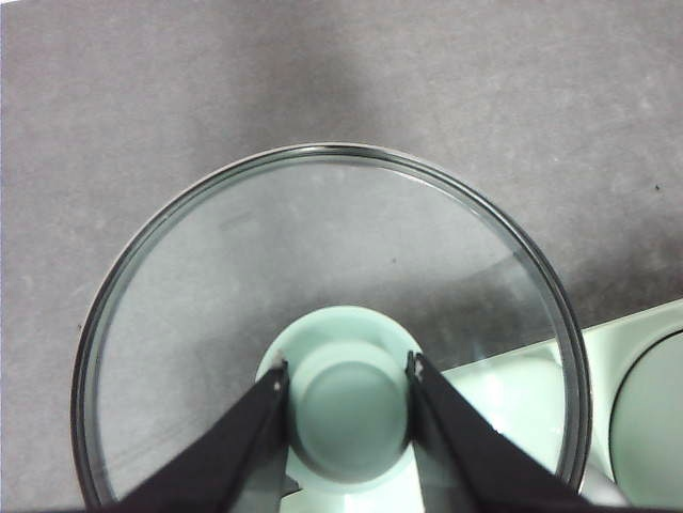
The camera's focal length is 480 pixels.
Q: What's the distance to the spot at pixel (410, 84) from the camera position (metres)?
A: 0.404 metres
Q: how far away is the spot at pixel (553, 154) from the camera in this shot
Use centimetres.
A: 39.6 centimetres
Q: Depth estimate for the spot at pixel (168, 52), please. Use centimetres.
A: 39.8 centimetres
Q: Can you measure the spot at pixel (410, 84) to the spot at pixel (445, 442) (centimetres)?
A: 36.5 centimetres
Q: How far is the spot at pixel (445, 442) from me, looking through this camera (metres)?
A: 0.085 metres
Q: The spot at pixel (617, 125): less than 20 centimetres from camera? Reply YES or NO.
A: NO
